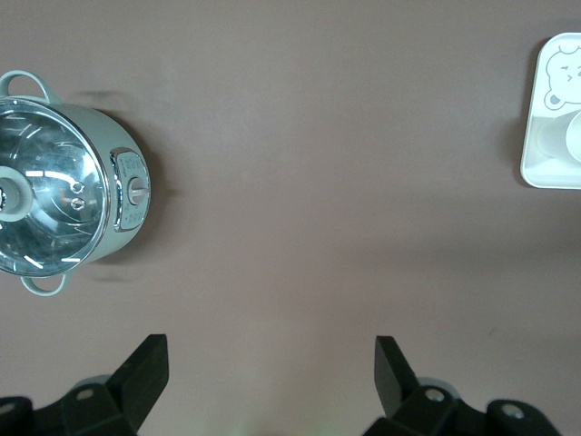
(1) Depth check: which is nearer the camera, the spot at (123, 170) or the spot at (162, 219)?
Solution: the spot at (123, 170)
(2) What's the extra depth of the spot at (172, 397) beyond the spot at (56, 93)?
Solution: approximately 9.6 cm
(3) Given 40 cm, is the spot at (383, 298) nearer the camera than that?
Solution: nope
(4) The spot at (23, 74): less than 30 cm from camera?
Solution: nope
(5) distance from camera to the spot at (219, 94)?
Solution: approximately 55.7 cm
